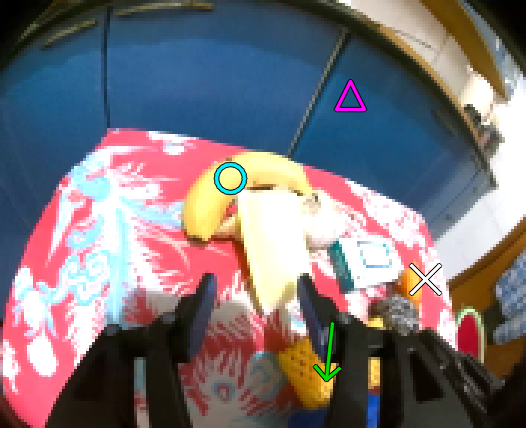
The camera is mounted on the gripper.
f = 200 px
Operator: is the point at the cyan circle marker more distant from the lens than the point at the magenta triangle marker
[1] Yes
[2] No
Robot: [2] No
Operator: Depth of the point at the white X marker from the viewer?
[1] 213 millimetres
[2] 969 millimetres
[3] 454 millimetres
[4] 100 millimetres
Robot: [1] 213 millimetres
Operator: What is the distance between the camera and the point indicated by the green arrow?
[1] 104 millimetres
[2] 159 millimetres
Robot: [1] 104 millimetres
